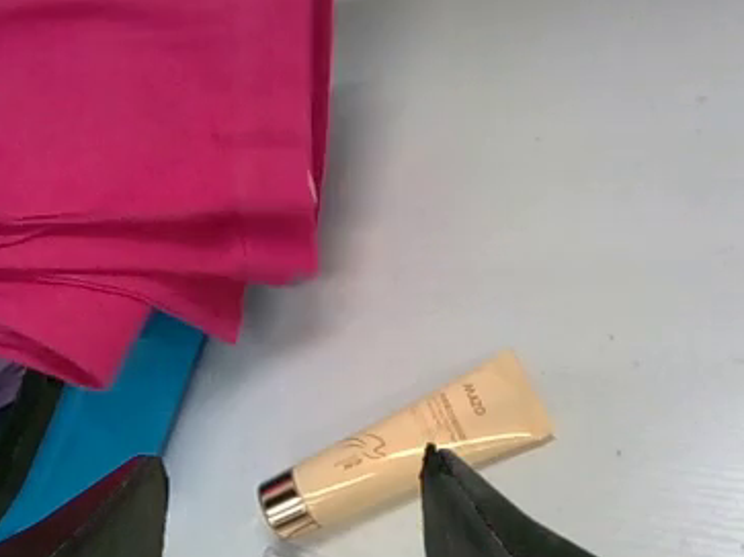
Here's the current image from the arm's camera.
Q: If the image were flipped top to bottom before planning, on which side, left or right, would the cream tube appear?
A: Right
Q: With the camera turning leftward, would whatever is at the centre of the current view leave the shot earlier or later than the cream tube?
A: Later
Q: Which way must the camera pan, left or right, for the pink garment at (68, 142) to arrive at the middle of the frame?
A: Left
